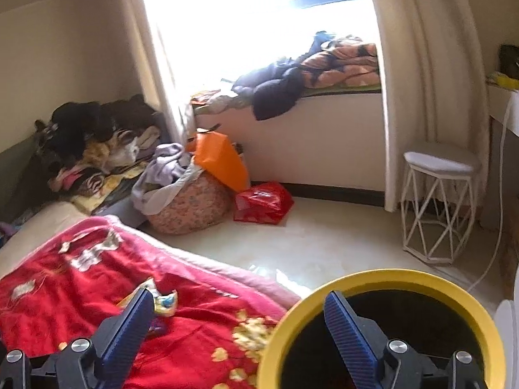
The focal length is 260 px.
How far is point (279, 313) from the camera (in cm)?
33.1
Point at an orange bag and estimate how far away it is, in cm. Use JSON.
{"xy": [216, 155], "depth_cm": 148.3}
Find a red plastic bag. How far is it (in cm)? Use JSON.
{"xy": [267, 202], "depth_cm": 148.3}
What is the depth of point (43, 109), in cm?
167.2
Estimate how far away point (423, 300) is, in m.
0.254
